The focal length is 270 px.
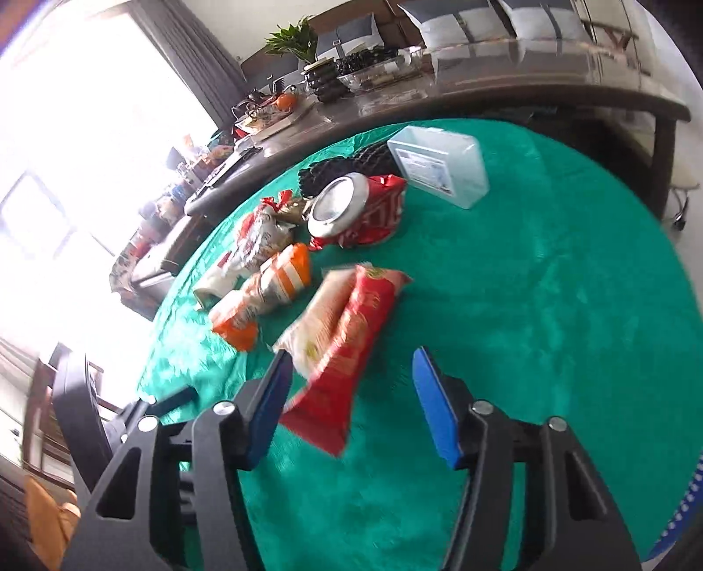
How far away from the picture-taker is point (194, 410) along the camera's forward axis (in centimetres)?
20.9

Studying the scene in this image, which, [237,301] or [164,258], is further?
[164,258]

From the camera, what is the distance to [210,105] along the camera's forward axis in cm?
153.2

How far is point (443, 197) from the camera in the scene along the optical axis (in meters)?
0.221

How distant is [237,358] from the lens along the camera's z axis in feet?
0.732

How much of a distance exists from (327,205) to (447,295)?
12.1 cm

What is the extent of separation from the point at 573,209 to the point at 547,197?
1.00 inches

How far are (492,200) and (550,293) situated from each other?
101 millimetres

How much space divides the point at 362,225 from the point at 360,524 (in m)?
0.210

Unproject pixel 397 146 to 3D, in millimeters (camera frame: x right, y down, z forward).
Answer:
(43, -133, 219)

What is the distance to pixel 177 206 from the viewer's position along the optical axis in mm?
1020

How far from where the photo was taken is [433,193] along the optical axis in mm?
233

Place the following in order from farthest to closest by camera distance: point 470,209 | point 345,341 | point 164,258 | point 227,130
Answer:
point 227,130, point 164,258, point 470,209, point 345,341

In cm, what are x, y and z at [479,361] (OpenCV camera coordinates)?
(7.1, 3.9, 13.5)

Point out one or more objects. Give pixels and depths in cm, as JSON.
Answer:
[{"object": "green cloth", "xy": [548, 308], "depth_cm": 12.9}]

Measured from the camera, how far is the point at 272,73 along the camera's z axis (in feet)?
4.849

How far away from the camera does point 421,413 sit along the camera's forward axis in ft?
0.439

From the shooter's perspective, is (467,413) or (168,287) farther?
(168,287)
